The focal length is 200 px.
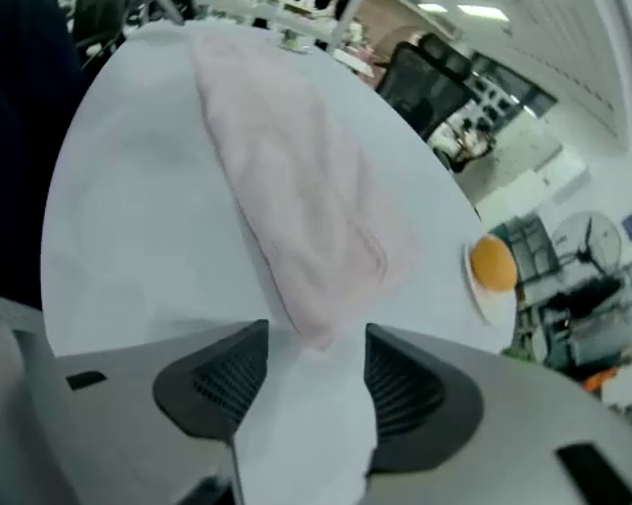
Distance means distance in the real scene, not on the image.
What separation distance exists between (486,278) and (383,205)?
205mm

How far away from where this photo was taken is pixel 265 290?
147 millimetres

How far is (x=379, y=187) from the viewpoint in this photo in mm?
260

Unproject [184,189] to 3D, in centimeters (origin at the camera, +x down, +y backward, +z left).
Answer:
(-5.3, -14.8, 11.5)

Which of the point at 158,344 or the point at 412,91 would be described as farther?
the point at 412,91

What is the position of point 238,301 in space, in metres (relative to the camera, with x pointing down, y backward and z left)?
(0.035, -0.136, 0.055)

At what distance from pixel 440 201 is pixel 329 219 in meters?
0.260

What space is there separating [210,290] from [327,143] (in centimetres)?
24.1

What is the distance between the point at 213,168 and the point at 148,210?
7.2cm

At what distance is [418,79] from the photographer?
80.9 centimetres

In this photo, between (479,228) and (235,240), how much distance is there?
0.479 m

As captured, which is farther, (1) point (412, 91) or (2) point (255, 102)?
(1) point (412, 91)

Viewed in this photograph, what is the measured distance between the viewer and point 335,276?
6.95 inches

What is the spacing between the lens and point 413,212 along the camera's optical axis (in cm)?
27.0

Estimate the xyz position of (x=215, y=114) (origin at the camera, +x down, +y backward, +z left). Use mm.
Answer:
(-170, -197, 126)

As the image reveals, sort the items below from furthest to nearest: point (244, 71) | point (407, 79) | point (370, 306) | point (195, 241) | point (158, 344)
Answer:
1. point (407, 79)
2. point (244, 71)
3. point (370, 306)
4. point (195, 241)
5. point (158, 344)

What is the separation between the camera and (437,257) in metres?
0.251

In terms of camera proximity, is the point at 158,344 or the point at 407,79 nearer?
the point at 158,344

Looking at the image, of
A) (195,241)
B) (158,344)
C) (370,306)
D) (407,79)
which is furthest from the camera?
(407,79)

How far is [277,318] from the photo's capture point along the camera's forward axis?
14.3 cm

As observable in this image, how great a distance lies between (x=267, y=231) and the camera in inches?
6.55

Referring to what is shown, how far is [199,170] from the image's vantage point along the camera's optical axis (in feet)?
0.529

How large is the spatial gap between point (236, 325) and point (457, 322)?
0.252m
